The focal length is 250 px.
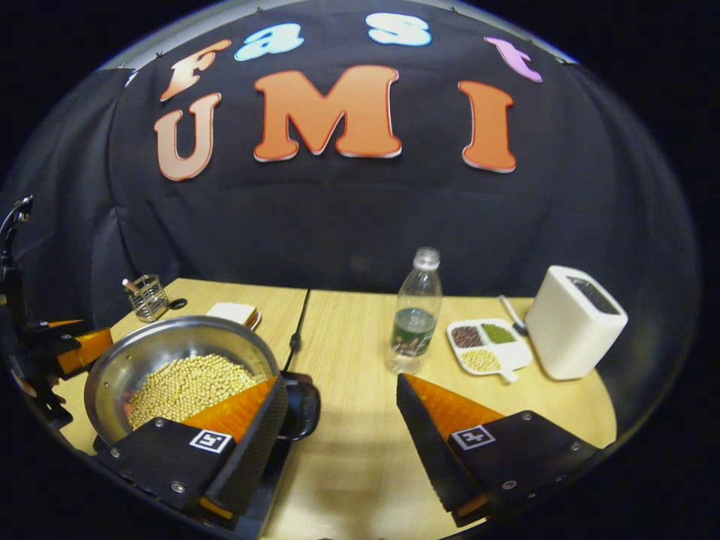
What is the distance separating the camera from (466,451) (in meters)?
0.055

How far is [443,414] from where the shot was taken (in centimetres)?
8.8

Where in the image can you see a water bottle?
(415,315)

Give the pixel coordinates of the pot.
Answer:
(157, 349)

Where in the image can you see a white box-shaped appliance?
[573, 322]

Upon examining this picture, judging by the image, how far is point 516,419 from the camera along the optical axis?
0.067 metres

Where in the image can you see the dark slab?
(273, 469)

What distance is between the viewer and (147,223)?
0.643 meters

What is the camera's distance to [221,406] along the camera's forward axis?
0.087m

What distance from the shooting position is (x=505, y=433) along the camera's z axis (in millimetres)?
60

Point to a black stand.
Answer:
[11, 289]

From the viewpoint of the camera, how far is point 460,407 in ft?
0.304
